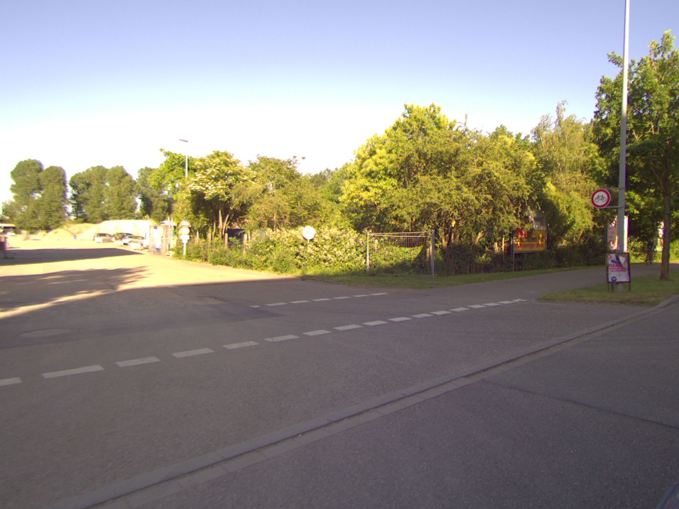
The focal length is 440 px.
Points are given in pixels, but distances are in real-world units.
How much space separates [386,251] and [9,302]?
15222mm

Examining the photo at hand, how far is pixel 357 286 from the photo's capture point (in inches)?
563

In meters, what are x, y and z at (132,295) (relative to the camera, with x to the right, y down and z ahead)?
(-5.40, 1.03, 11.71)

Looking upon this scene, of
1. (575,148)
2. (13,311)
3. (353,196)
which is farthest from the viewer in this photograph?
(575,148)

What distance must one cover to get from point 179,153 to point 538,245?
25.8m

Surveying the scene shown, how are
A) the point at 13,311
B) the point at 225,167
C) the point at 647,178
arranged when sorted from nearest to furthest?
the point at 13,311 < the point at 647,178 < the point at 225,167

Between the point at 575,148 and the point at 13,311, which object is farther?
the point at 575,148

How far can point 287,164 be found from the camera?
104ft

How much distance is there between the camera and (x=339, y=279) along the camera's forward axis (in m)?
16.2

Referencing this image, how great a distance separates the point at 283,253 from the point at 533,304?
1151 centimetres

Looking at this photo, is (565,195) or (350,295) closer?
(350,295)

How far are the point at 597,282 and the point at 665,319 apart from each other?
7247 millimetres

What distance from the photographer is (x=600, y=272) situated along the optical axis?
19799 mm

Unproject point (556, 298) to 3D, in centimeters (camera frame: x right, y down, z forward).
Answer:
(591, 114, 1203)

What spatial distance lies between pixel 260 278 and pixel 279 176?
46.0 feet

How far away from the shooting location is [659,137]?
52.9 ft

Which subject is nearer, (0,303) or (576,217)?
(0,303)

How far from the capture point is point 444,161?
2464cm

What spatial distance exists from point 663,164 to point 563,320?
14.3 metres

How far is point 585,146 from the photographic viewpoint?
40440 mm

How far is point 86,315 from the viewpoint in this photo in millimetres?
8516

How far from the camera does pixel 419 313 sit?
9.16 metres

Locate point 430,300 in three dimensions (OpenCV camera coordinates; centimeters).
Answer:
(229, 111, 1120)
